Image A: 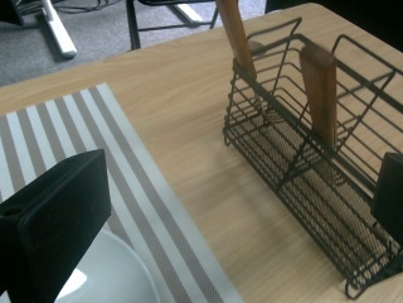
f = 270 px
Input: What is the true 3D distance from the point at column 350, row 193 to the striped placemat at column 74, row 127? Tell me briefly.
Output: Around 33.3 cm, point to point.
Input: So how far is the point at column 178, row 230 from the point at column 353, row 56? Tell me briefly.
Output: Around 42.9 cm, point to point.
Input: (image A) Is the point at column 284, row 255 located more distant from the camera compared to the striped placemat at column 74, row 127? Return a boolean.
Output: false
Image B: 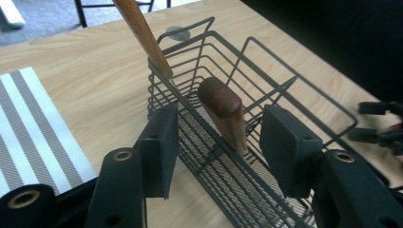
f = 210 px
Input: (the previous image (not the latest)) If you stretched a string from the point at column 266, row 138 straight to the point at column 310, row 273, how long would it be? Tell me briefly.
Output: I get 15.4 cm.
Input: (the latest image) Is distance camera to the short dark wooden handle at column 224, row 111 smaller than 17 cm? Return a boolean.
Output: true
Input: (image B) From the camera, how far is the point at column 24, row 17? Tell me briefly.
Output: Around 118.0 cm.
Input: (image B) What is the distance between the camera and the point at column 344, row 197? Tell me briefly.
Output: Maybe 5.4 cm.
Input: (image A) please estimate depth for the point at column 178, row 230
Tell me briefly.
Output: Roughly 26.8 cm.
